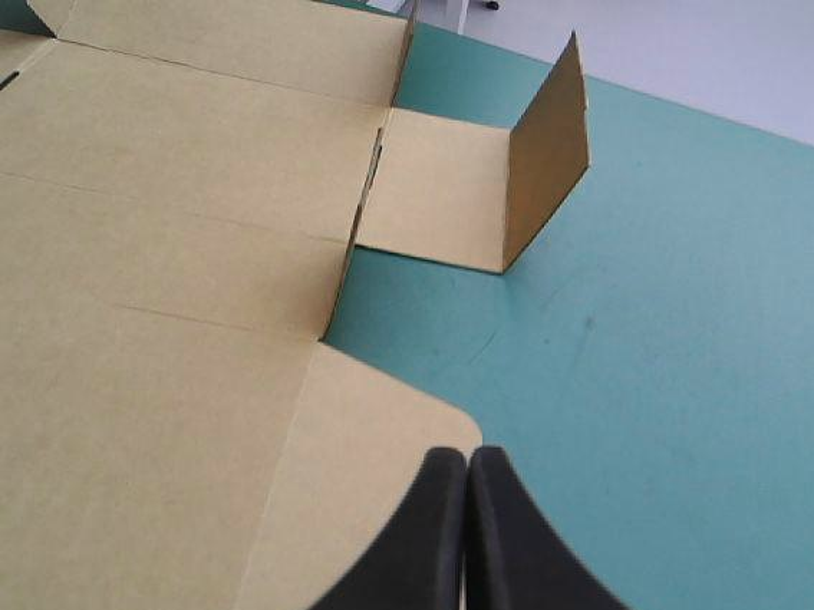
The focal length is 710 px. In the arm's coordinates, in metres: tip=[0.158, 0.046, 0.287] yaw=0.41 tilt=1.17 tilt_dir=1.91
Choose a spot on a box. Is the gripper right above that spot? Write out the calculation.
Box: at (172, 287)
Where the gripper would land: below the image
Gap right in the image ≈ -0.137 m
Gap up in the image ≈ 0.243 m
Image right, in the arm's axes = (cos(yaw), sin(yaw)) = (cos(0.41), sin(0.41)) = (0.917, 0.399)
Image up, in the arm's axes = (-sin(yaw), cos(yaw)) = (-0.399, 0.917)
Move = gap right × image right + gap up × image up = -0.137 × (0.917, 0.399) + 0.243 × (-0.399, 0.917) = (-0.223, 0.168) m
Goal = tip + move = (0.158, 0.046) + (-0.223, 0.168) = (-0.065, 0.214) m
Distance to move = √((-0.223)² + 0.168²) = 0.279 m
Lined up (within 0.02 m)? 0.279 ≥ 0.02, so no
